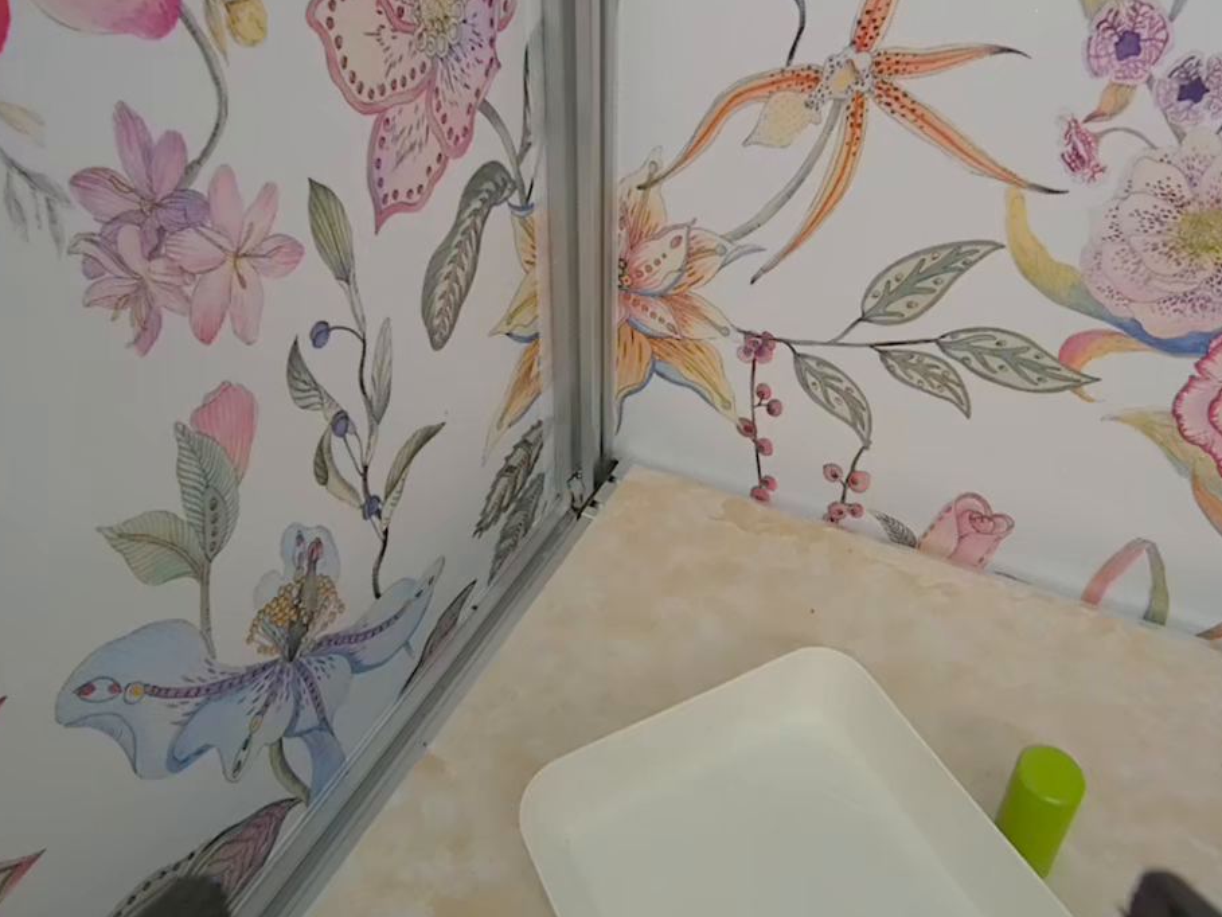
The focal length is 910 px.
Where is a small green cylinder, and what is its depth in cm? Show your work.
Pixel: (1047, 780)
Endpoints: (1018, 850), (1061, 752)
Size in the image = sqrt((1061 - 1018)**2 + (850 - 752)**2) = 107 px
Real size ~ 4.6 cm
Depth = focal length * real size / size in the image = 910 * 4.6 / 107 = 39.1 cm
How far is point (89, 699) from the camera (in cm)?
34.1
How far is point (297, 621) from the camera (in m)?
0.45
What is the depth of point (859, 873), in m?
0.42
